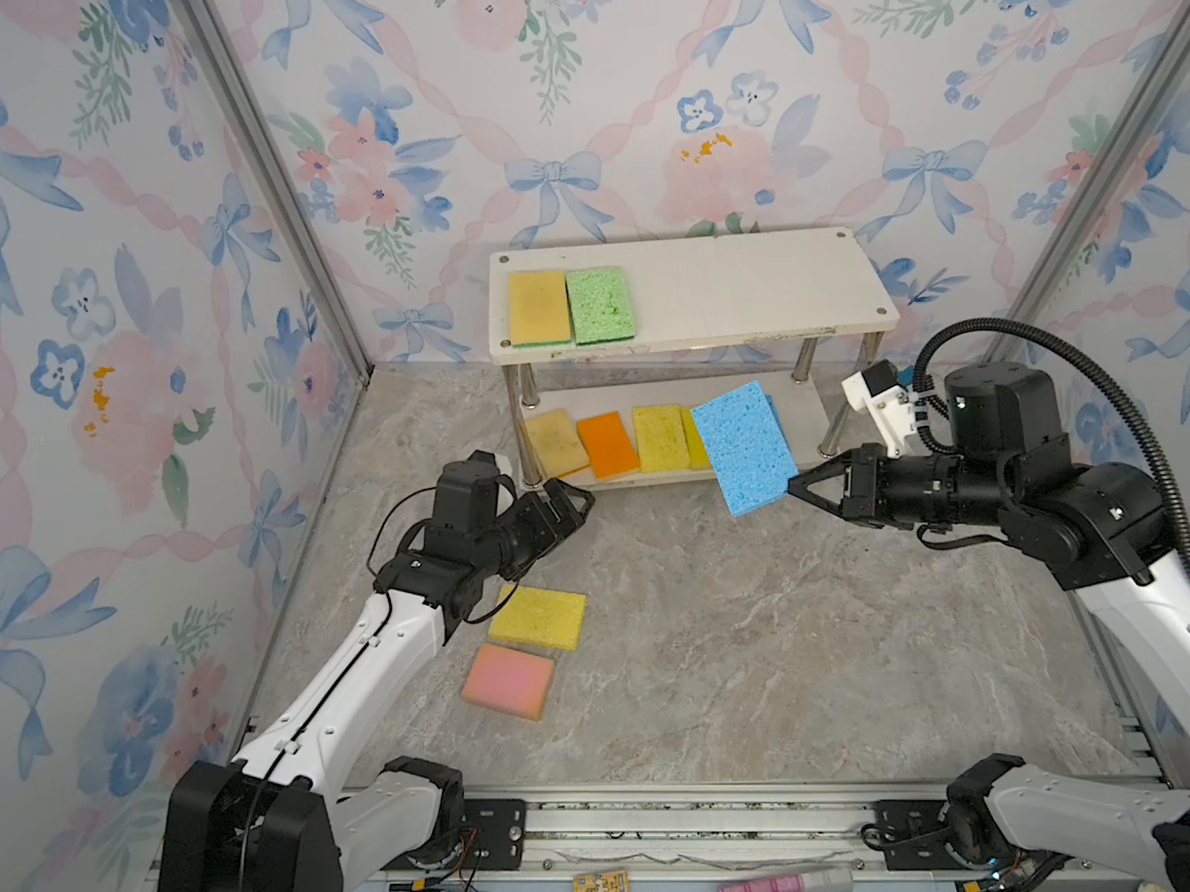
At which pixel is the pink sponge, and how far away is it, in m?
(517, 685), 0.854 m
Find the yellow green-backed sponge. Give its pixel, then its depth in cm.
(540, 306), 79.2 cm
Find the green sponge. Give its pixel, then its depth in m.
(600, 299), 0.795 m
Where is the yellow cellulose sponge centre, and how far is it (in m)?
(662, 444), 1.019 m
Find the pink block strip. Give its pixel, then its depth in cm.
(823, 884), 69.9 cm
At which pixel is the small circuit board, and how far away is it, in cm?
(606, 888), 71.2 cm
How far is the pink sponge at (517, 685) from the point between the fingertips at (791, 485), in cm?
46.5
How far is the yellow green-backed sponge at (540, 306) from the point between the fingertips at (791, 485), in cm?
36.9
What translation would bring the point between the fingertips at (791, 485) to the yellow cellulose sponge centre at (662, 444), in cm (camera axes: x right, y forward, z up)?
-11.2, 38.2, 3.5
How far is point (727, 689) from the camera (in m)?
0.866
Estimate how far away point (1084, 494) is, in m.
0.435
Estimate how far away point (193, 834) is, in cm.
40.1
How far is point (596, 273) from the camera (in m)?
0.825
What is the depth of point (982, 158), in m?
0.958
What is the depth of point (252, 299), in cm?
92.6
